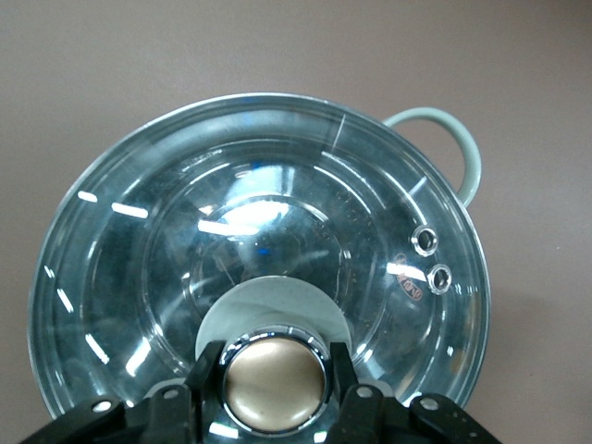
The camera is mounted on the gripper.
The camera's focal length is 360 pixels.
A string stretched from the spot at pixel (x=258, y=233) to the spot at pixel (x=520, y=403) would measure 0.37 metres.
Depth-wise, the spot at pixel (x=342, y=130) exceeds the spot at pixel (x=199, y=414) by 0.07 metres.
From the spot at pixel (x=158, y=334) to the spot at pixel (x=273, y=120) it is 0.14 metres.
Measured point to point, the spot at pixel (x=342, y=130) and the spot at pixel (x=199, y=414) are 0.15 metres apart.
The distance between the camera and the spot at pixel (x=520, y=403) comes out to 0.39 metres.
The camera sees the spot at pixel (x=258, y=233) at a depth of 0.21 metres.
